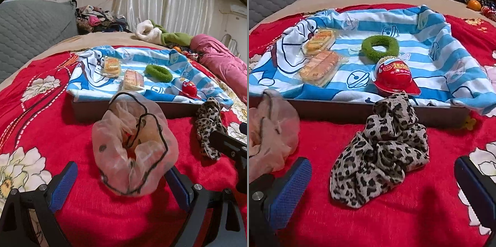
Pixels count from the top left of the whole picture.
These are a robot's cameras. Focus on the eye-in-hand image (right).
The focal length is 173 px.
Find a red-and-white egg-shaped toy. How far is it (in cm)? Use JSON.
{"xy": [395, 77], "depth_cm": 19.2}
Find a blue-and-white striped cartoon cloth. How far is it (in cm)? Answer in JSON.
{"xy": [442, 46], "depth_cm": 25.2}
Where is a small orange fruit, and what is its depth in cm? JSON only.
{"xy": [473, 4], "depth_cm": 60.5}
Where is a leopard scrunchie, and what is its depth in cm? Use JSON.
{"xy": [383, 153], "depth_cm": 13.5}
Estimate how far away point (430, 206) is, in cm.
12.7
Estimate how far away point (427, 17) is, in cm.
29.0
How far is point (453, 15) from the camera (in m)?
0.51
